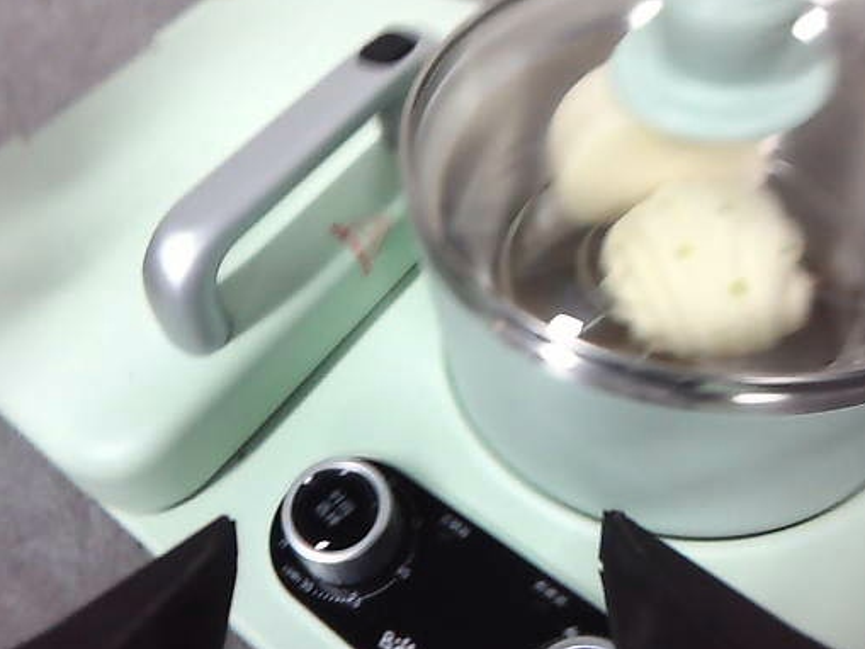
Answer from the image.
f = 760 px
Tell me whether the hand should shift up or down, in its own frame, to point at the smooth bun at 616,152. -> Up
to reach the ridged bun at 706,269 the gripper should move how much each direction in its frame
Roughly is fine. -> Right 7 centimetres; up 2 centimetres; forward 9 centimetres
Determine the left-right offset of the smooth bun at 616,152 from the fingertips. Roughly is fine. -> Right 6 centimetres
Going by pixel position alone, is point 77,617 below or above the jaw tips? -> Below
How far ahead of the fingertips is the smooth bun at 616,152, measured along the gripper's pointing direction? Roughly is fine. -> Approx. 13 centimetres
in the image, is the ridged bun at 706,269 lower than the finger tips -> No
